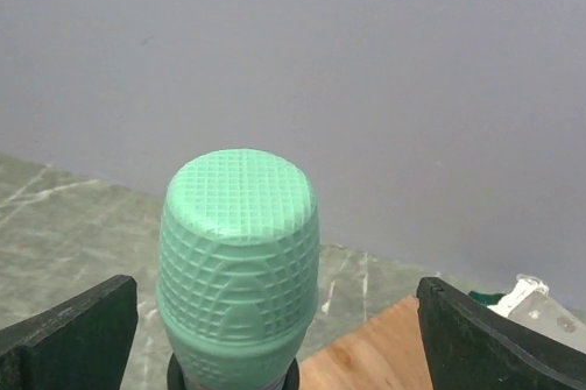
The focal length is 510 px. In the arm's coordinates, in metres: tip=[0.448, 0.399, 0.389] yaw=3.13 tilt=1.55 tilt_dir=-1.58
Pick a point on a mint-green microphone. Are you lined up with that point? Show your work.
Mint-green microphone: at (239, 261)
Going straight down, the gripper lands at: (274, 285)
Offset right in the image ≈ -0.009 m
Offset up in the image ≈ -0.016 m (measured parallel to the ground, though from here the point appears above the landing spot)
Image right, in the arm's axes = (cos(yaw), sin(yaw)) = (cos(3.13), sin(3.13)) = (-1.000, 0.012)
Image up, in the arm's axes = (-sin(yaw), cos(yaw)) = (-0.012, -1.000)
Move = offset right × image right + offset up × image up = -0.009 × (-1.000, 0.012) + (-0.016) × (-0.012, -1.000) = (0.009, 0.016) m
Target = tip + move = (0.448, 0.399) + (0.009, 0.016) = (0.457, 0.415) m
Distance to move = √(0.009² + 0.016²) = 0.018 m
Lined up (within 0.02 m)? 0.018 < 0.02, so yes
